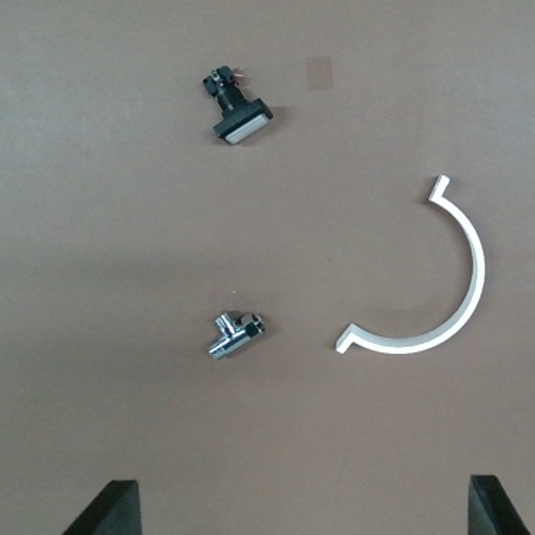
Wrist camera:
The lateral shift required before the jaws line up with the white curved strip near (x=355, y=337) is 2 cm to the right.
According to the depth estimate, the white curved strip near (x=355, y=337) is 55 cm from the camera.
